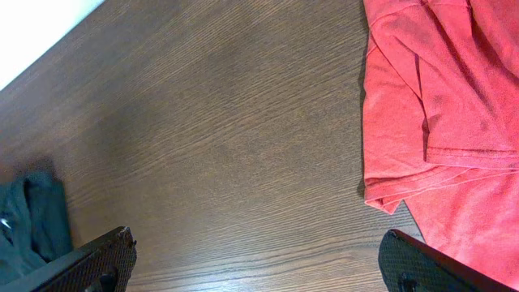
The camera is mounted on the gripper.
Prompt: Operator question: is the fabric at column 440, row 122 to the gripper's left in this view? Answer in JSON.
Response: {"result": false}

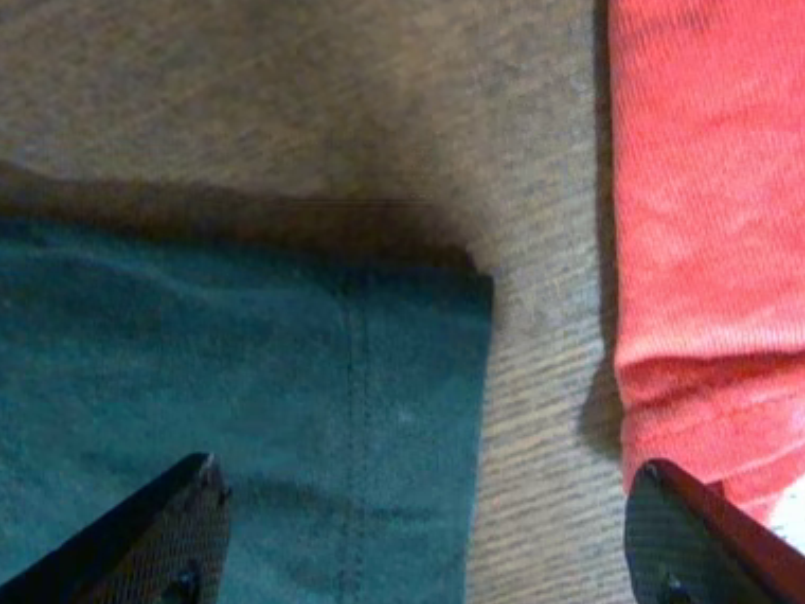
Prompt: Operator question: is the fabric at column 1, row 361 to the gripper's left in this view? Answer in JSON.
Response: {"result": true}

